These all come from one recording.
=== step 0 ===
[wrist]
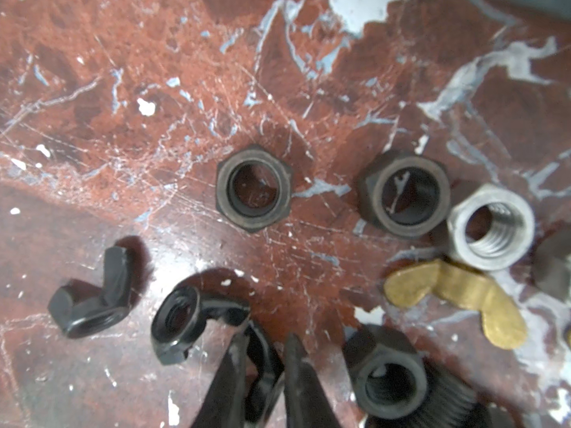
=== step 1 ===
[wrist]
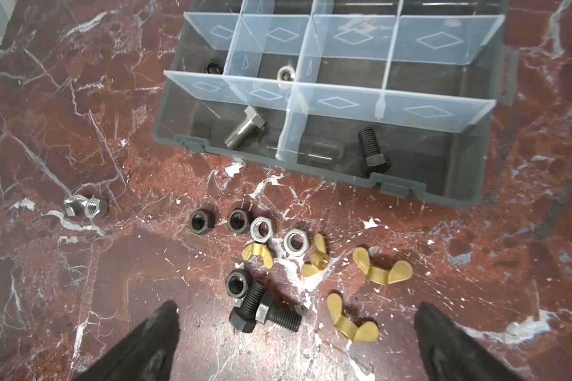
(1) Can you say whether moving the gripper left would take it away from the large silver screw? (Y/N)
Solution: N
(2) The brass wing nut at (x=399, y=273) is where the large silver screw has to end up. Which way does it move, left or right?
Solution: right
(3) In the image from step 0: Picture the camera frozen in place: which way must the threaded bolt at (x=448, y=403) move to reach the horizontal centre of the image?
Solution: left
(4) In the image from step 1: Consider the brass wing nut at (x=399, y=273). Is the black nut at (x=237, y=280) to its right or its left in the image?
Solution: left
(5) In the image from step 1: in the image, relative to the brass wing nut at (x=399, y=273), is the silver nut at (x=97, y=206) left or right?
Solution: left
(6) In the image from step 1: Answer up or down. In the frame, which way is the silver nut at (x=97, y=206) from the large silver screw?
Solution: down
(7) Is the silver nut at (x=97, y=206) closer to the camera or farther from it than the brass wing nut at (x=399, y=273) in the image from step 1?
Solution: farther
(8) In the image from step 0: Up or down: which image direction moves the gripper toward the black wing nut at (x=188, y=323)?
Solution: up
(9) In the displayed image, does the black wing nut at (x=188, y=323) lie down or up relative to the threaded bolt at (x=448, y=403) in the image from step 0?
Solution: up
